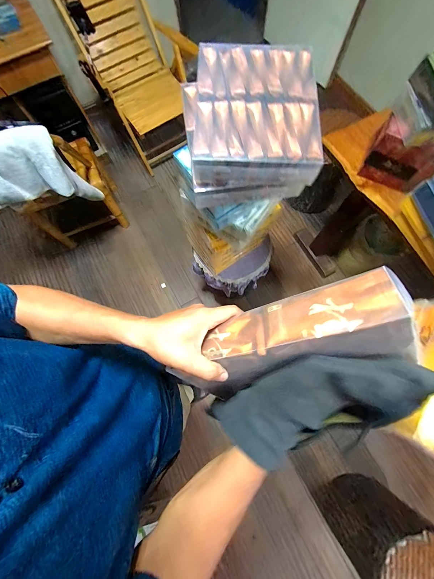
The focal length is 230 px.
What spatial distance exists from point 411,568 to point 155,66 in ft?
9.094

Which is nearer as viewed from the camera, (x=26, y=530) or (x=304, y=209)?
(x=26, y=530)

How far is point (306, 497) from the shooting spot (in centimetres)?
128.9

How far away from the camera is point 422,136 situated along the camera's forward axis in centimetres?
61.8

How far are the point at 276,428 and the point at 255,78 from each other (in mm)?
572

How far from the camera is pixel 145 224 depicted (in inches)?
67.14

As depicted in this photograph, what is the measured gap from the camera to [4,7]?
3.676 ft

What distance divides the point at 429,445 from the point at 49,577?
0.460 metres

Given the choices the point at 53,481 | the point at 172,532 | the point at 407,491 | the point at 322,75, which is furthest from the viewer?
the point at 322,75

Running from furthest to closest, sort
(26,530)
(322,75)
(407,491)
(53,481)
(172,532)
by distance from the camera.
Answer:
(322,75), (407,491), (172,532), (53,481), (26,530)

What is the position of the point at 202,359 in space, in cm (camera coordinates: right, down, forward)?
(-1.7, 8.2, 27.4)

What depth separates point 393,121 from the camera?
68.3cm

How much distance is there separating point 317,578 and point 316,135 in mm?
1855

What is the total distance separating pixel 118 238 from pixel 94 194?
561mm

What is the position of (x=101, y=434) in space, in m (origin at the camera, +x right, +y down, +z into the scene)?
(-0.137, 0.172, 0.275)

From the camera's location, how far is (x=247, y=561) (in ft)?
4.224

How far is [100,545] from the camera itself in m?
0.219

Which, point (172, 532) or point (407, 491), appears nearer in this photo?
point (172, 532)

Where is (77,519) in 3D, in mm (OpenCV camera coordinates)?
(-124, 204, 206)

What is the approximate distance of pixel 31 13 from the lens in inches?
45.98

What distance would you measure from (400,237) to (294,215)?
614mm

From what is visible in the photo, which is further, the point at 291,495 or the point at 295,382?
the point at 291,495

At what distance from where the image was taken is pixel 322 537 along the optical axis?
1.152 meters
